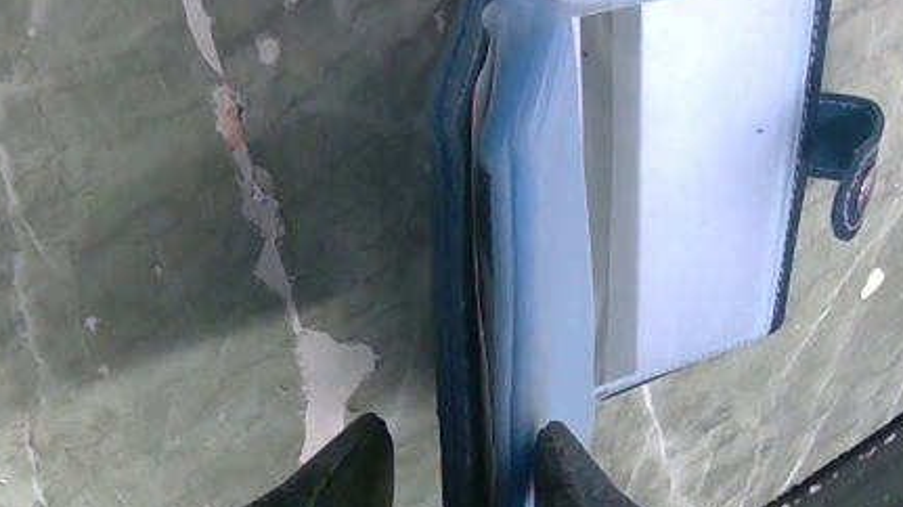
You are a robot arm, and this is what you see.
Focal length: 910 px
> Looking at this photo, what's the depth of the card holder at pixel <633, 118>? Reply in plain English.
0.180 m.
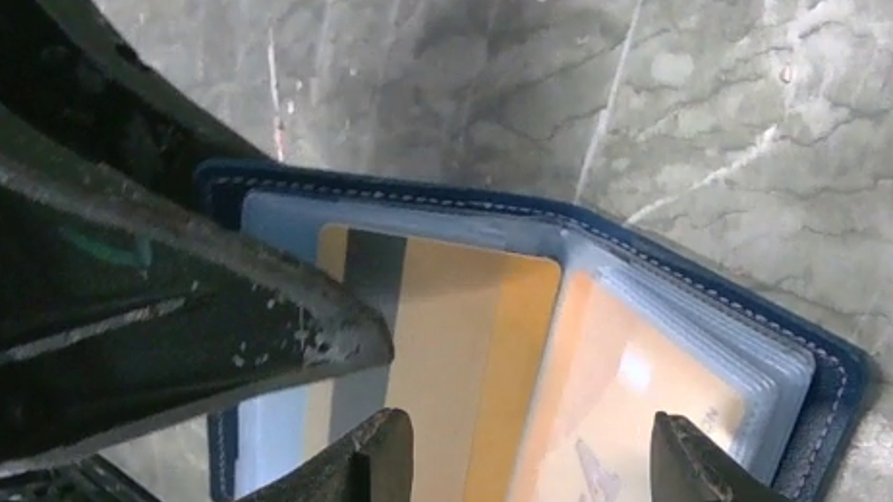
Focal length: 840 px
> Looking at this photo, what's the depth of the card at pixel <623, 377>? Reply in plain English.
0.181 m.
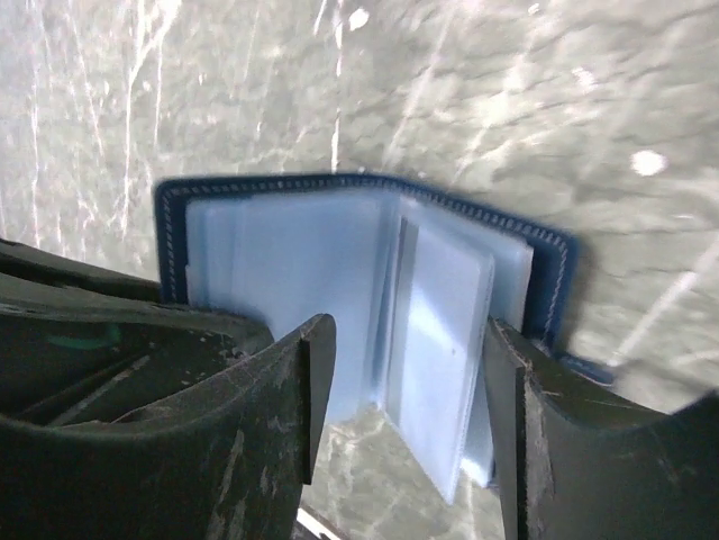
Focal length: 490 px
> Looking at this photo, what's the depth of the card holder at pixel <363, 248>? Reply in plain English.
0.178 m.
